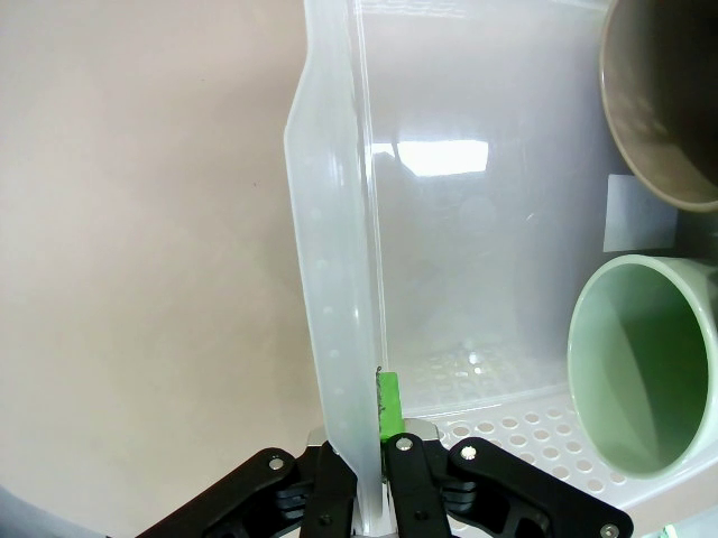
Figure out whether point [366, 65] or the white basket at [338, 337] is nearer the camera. white basket at [338, 337]
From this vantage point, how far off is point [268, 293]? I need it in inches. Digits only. 7.5
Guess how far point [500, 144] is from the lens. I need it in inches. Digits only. 7.1
